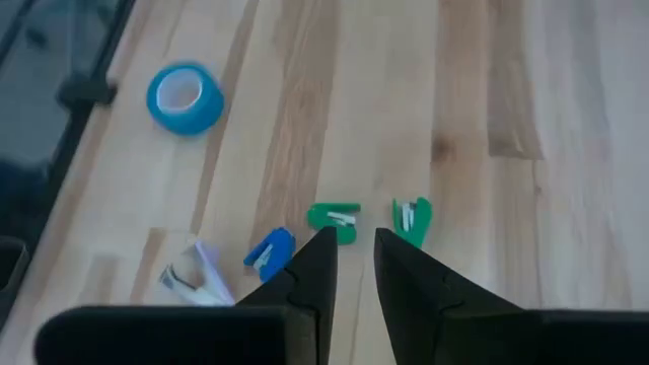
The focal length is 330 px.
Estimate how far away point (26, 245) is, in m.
0.27
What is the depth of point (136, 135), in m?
0.30
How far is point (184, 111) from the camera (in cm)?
27.6
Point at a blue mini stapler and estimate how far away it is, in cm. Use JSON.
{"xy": [269, 258], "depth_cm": 23.7}
